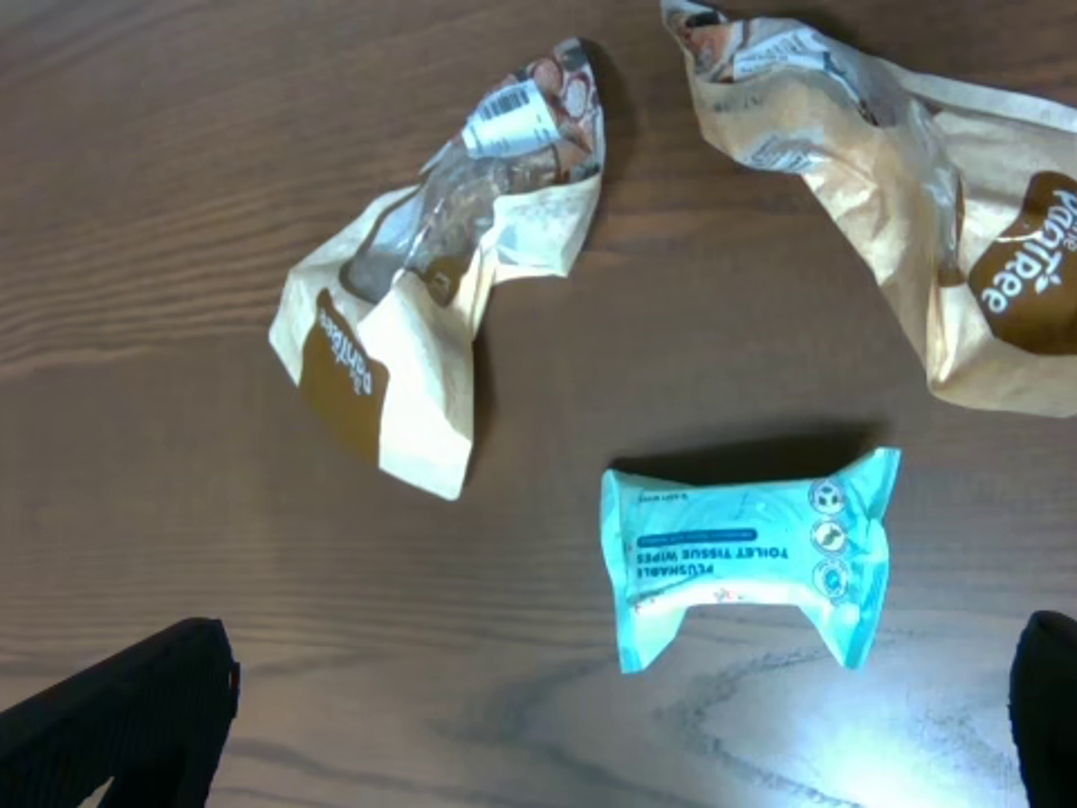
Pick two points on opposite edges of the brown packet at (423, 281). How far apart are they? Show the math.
True size ≈ 20.2 cm
Endpoints: (344, 443), (532, 62)
Size in the image = √((532 − 344)² + (443 − 62)²) = 425 px
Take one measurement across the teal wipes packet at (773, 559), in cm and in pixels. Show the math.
True size ≈ 11.2 cm
Endpoints: (607, 563), (887, 557)
Size in the image = √((887 − 607)² + (563 − 557)²) = 280 px
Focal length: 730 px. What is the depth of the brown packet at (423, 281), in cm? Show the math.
Distance from the camera = focal length × true size / size in the image = 730 × 20.2 / 425 = 34.7 cm
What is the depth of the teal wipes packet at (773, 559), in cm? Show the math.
Distance from the camera = focal length × true size / size in the image = 730 × 11.2 / 280 = 29.2 cm
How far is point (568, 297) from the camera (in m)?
0.353
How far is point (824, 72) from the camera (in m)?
0.257
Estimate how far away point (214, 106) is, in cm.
42.3
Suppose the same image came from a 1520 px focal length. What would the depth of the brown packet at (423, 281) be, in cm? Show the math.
Distance from the camera = focal length × true size / size in the image = 1520 × 20.2 / 425 = 72.2 cm
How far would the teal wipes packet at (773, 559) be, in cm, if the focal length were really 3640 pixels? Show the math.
Distance from the camera = focal length × true size / size in the image = 3640 × 11.2 / 280 = 145.6 cm
